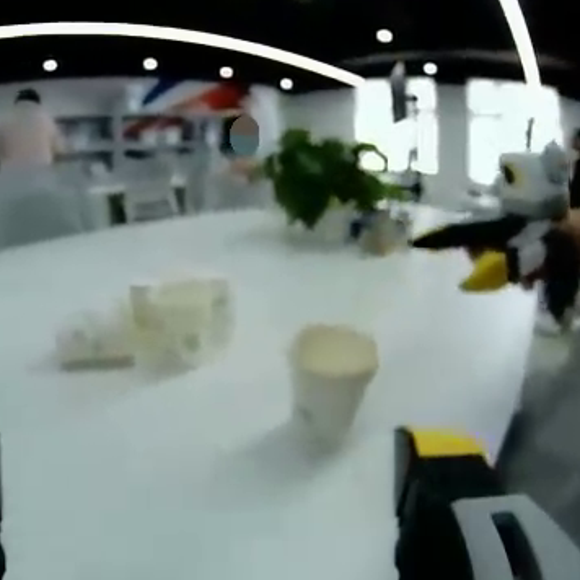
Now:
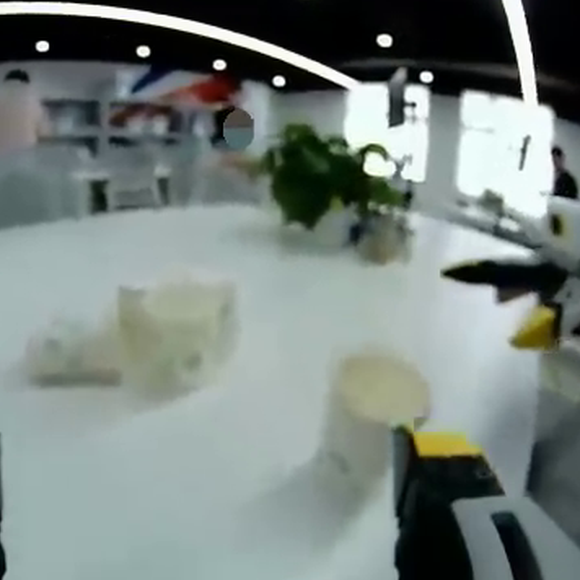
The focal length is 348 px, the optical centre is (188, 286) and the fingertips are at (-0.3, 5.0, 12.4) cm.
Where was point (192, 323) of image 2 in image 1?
[186, 310]
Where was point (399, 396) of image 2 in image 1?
[352, 354]
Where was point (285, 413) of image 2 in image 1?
[273, 384]
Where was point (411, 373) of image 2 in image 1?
[364, 335]
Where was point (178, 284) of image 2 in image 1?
[181, 281]
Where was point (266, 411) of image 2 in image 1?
[256, 383]
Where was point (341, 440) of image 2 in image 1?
[304, 395]
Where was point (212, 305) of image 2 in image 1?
[206, 296]
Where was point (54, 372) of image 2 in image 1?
[82, 357]
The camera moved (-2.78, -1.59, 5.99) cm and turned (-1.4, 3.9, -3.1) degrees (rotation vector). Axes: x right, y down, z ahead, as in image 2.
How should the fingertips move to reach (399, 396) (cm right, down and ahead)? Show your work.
Match in image 1: (352, 354)
Lens distortion: too large to triangulate
Depth by eye ~ 17.5 cm
Right of the camera ~ 12.8 cm
Down from the camera ~ 6.7 cm
Offset = (right, down, depth) - fingertips = (12.8, 6.7, 17.5) - (-0.3, 5.0, 12.4) = (13.1, 1.7, 5.1) cm
Between the fingers? no
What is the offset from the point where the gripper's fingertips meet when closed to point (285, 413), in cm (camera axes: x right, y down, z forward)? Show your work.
Match in image 1: (273, 384)
Lens distortion: too large to triangulate
Depth by eye ~ 29.0 cm
Right of the camera ~ 8.8 cm
Down from the camera ~ 11.4 cm
Offset = (right, down, depth) - fingertips = (8.8, 11.4, 29.0) - (-0.3, 5.0, 12.4) = (9.1, 6.4, 16.6) cm
Between the fingers? no
